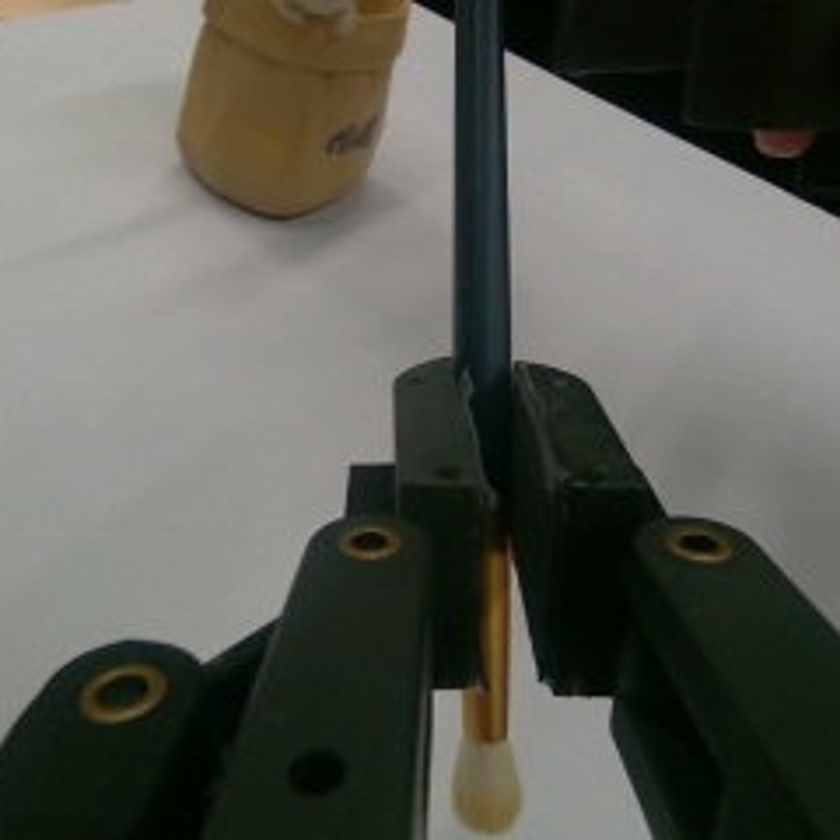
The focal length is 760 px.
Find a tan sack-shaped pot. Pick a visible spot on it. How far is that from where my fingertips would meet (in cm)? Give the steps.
Where the fingertips would meet: pixel (473, 470), depth ≈ 11.4 cm
Tan sack-shaped pot: pixel (288, 78), depth ≈ 26.4 cm
Forward = object depth − fingertip depth = 26.4 − 11.4 = 15.0 cm
Right of the fingertips ≈ -5.1 cm
Down from the fingertips ≈ -12.7 cm
Straight-line distance = √(forward² + right² + down²) = √(15.0² + (-5.1)² + (-12.7)²) = 20.3 cm
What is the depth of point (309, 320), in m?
0.265
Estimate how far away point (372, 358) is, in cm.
26.1
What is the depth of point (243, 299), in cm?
26.3
